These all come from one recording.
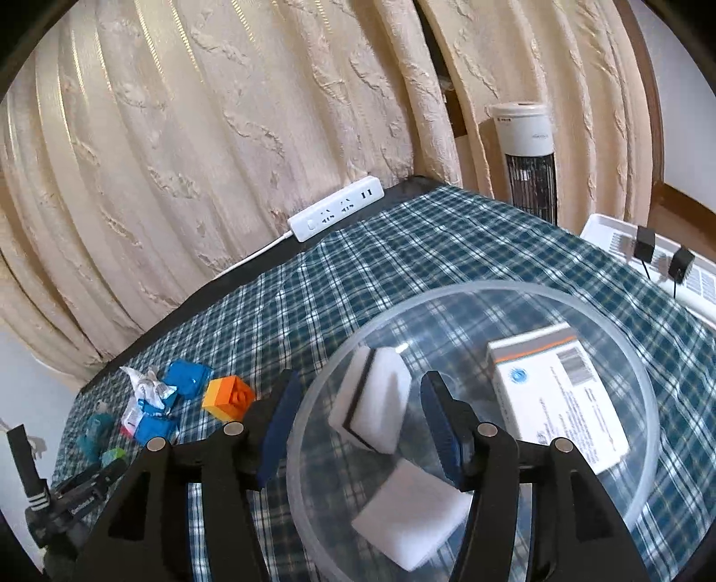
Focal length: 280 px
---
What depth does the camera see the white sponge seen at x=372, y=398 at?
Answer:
148 millimetres.
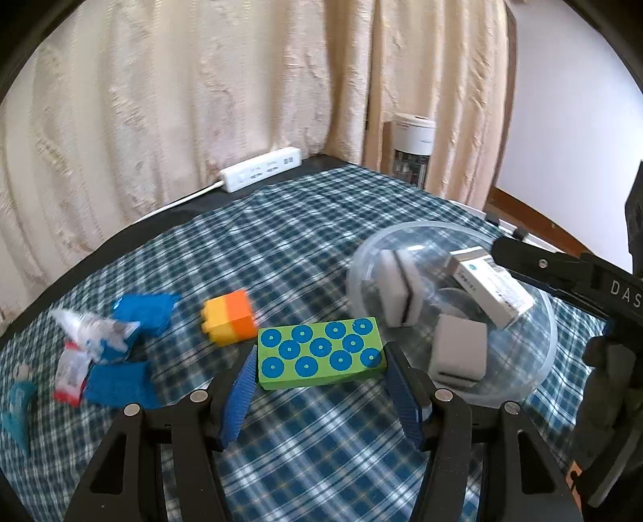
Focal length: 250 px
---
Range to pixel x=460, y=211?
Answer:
362 millimetres.
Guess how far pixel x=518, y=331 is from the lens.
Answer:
199 millimetres.
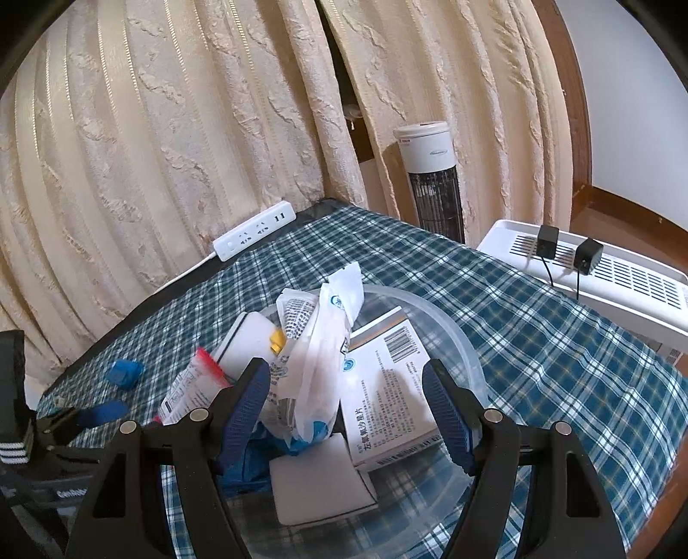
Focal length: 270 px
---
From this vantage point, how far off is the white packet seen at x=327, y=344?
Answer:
157 millimetres.
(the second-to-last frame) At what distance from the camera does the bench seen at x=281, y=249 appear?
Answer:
297 millimetres.
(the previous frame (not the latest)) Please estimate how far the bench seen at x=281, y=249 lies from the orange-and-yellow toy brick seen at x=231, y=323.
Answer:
133 millimetres.
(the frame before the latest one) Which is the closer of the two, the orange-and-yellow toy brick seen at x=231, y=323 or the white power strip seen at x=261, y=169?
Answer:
The orange-and-yellow toy brick.
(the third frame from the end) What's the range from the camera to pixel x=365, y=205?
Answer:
487 millimetres.
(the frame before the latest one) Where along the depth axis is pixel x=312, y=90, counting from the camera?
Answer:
426 millimetres.
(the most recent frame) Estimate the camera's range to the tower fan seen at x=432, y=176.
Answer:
502 millimetres.
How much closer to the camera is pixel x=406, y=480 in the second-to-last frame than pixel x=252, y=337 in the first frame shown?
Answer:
196 millimetres.
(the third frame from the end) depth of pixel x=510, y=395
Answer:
128 millimetres.
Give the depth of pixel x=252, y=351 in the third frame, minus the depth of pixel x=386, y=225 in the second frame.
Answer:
-130 millimetres.
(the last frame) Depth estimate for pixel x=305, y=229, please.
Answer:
475 millimetres.
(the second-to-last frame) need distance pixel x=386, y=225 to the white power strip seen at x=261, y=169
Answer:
289 millimetres.
